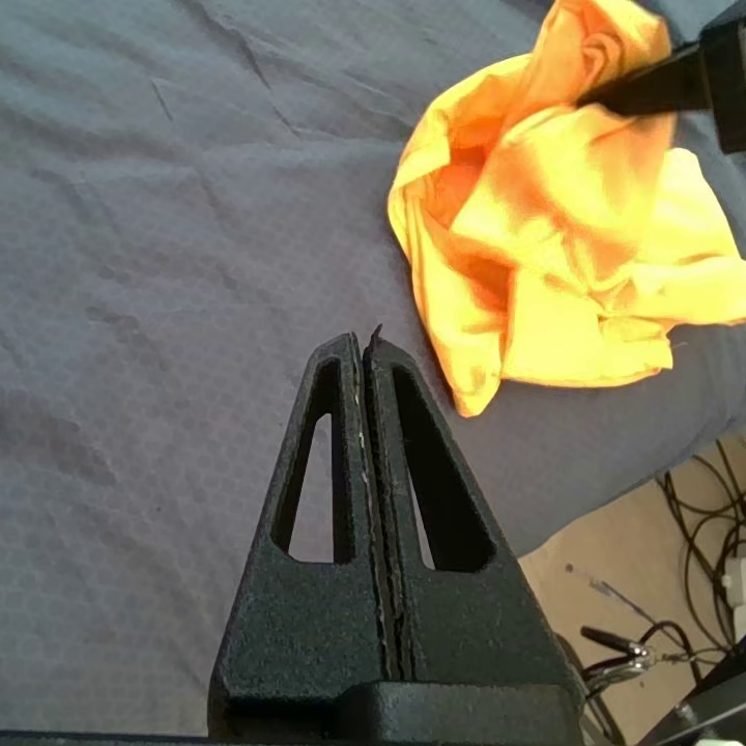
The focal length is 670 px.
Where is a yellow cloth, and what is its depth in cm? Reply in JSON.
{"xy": [560, 224], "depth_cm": 35.1}
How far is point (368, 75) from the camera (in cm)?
41.7
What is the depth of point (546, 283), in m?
0.376
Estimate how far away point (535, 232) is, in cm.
35.1
